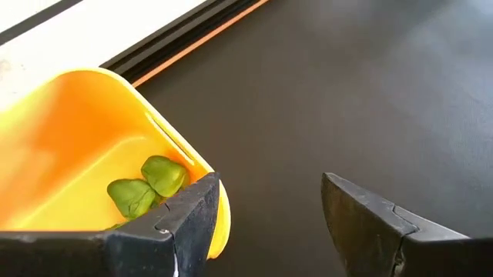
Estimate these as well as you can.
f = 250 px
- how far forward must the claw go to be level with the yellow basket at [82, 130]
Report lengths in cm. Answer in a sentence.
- The fingertips would draw level with the yellow basket at [82, 130] after a forward move of 8.5 centimeters.
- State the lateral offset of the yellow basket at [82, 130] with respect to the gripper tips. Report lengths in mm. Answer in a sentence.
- The sideways correction needed to align the end effector with the yellow basket at [82, 130] is 139 millimeters left.
